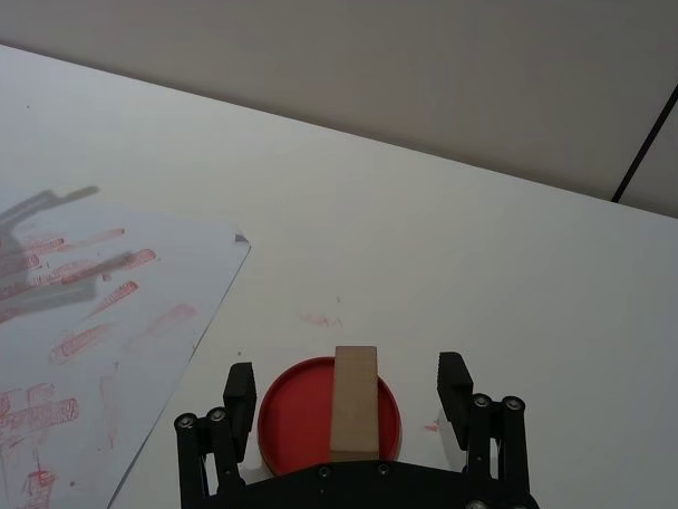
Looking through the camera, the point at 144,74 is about 17.4 inches away.
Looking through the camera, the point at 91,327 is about 9.8 inches away.
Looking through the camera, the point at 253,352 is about 9.5 inches away.
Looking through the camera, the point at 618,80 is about 11.7 inches away.
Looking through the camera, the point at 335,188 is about 12.5 inches away.
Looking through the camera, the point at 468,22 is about 12.3 inches away.
